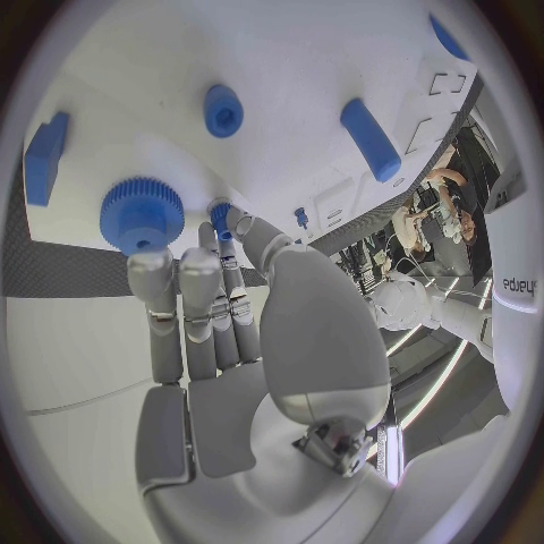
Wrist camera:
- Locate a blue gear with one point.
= [139, 211]
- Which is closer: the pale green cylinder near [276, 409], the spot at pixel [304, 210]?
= No pale green cylinder visible.
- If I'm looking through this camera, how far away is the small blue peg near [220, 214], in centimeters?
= 11.4
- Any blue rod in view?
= Yes.
